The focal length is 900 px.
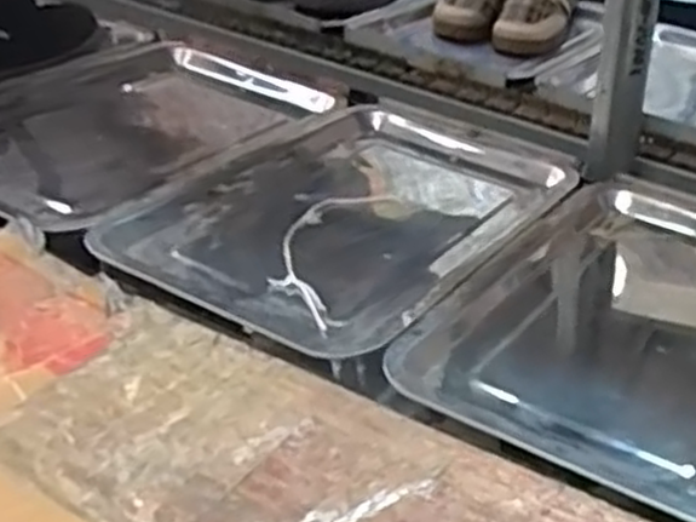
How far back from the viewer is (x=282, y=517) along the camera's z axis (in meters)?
0.51

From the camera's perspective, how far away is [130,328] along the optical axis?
672 mm

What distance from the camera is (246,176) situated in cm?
85.6

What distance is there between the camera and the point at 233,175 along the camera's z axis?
2.812ft

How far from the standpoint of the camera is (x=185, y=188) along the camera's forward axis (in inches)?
32.21

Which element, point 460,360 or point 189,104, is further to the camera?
point 189,104

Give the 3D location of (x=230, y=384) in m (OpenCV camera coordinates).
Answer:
(-0.070, 0.081, 0.611)

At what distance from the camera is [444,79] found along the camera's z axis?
1.10 m

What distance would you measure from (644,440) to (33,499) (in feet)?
1.16

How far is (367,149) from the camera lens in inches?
36.39

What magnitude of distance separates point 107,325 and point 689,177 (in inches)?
23.30

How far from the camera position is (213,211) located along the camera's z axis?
81.0cm

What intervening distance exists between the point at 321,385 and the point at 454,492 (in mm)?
126

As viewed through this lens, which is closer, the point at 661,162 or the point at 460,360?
the point at 460,360

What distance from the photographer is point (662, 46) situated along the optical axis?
126.6cm

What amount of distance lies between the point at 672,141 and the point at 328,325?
1.619 ft

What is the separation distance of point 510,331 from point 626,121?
1.111ft

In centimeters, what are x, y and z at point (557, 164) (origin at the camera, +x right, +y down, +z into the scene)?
(19.9, -9.2, 83.8)

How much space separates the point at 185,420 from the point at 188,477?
50mm

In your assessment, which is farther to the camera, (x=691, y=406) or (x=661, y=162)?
(x=661, y=162)

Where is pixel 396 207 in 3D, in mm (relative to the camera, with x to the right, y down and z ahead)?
(48, -48, 833)
